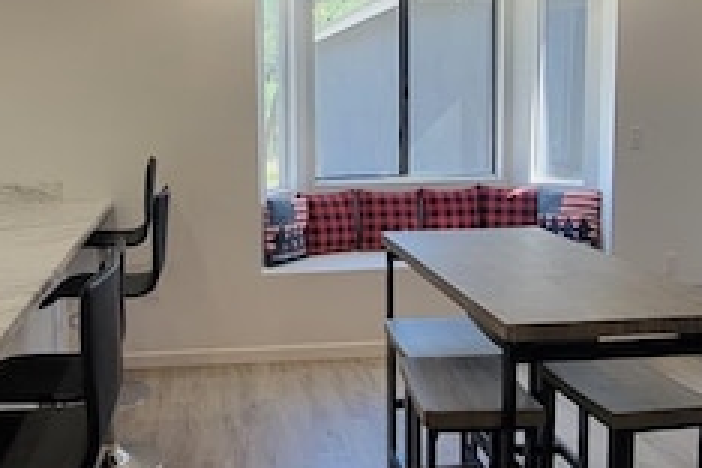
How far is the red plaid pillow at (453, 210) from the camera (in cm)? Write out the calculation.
Opposite edges: (421, 207), (479, 207)
True size ≈ 35.1 cm
Apparent size = 479 - 421 = 58 px
Focal length ≈ 790 px
Depth = focal length * true size / apparent size = 790 * 35.1 / 58 = 478.1 cm
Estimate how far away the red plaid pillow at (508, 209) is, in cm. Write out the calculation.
Opposite edges: (480, 206), (538, 206)
True size ≈ 35.2 cm
Apparent size = 538 - 480 = 58 px
Depth = focal length * true size / apparent size = 790 * 35.2 / 58 = 479.4 cm
